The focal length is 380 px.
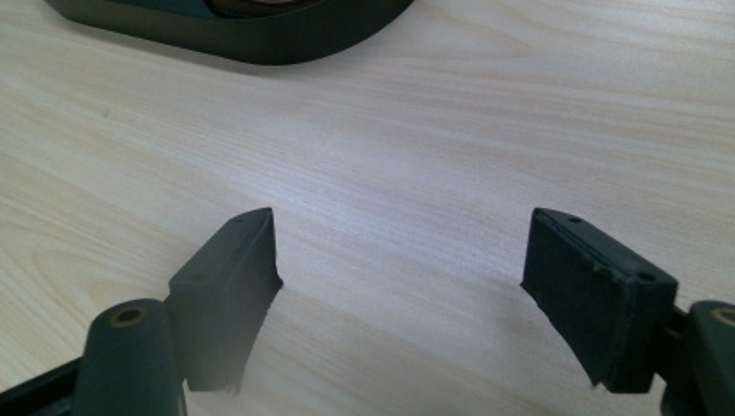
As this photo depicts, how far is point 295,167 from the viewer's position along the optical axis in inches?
6.60

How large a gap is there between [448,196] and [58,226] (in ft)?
0.626

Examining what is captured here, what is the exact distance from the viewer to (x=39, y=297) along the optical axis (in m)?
0.174

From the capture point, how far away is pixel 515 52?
0.163 metres

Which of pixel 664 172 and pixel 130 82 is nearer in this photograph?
pixel 664 172

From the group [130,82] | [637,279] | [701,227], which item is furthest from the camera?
[130,82]

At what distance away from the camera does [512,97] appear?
0.156 metres

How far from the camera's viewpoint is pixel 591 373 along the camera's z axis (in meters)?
0.075

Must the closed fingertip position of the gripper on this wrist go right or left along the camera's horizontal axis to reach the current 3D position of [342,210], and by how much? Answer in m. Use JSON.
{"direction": "left", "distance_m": 0.019}

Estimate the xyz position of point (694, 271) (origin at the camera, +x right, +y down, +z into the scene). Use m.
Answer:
(0.105, 0.020, 0.120)

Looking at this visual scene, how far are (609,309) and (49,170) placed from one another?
0.258 meters

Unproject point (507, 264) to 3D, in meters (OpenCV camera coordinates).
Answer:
(0.050, 0.020, 0.134)

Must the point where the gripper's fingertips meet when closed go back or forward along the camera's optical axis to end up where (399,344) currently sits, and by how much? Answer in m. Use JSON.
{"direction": "forward", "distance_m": 0.020}

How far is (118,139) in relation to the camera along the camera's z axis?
0.199 m

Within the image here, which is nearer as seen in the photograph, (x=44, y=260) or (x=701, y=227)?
(x=701, y=227)

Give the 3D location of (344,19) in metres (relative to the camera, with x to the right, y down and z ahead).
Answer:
(-0.010, -0.085, 0.169)

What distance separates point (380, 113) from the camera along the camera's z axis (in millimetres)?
168

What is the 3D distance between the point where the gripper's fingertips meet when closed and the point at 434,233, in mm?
35

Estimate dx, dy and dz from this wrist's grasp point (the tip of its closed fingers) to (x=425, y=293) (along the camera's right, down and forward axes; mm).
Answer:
(12, 25, 24)

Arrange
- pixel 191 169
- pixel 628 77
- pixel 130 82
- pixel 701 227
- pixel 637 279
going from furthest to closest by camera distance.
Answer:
pixel 130 82 > pixel 191 169 > pixel 628 77 > pixel 701 227 > pixel 637 279

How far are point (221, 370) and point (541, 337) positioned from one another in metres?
0.101

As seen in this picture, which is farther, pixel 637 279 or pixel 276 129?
pixel 276 129

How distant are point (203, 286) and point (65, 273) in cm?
15.8

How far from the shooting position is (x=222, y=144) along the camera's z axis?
181 millimetres

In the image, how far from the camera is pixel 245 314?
0.079 meters

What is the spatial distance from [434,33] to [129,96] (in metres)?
0.169

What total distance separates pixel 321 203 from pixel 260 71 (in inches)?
3.31
